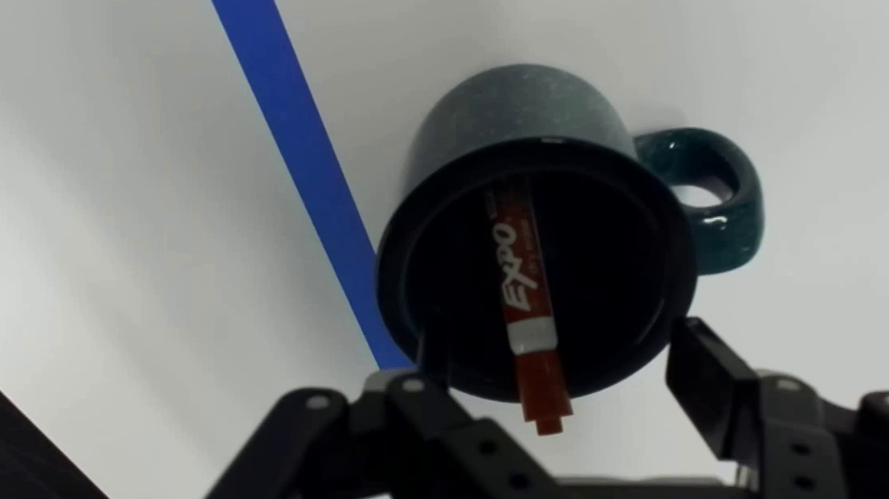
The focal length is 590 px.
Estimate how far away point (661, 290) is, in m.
0.19
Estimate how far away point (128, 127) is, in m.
0.26
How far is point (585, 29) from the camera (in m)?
0.23
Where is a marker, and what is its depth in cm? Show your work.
Position in the image: (528, 306)
Endpoints: (502, 314), (551, 304)
Span in the image = √((551 − 502)² + (314 − 304)²) = 50 px
Actual span ≈ 1.7 cm
Distance = focal length × actual span / span in the image = 590 × 1.7 / 50 = 20.1 cm
